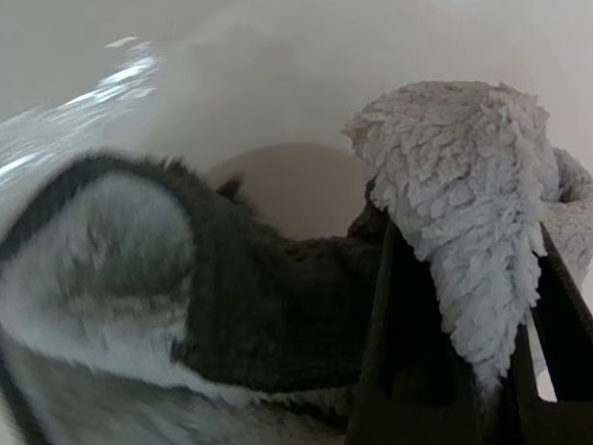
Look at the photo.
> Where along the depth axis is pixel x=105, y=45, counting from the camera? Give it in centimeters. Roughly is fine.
~19 centimetres.
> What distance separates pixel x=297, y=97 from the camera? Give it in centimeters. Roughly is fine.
~20 centimetres.
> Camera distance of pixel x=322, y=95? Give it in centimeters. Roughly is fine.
~20 centimetres.
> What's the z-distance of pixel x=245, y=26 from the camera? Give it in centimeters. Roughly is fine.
~19 centimetres.
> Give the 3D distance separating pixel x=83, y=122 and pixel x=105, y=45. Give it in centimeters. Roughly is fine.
~2 centimetres.
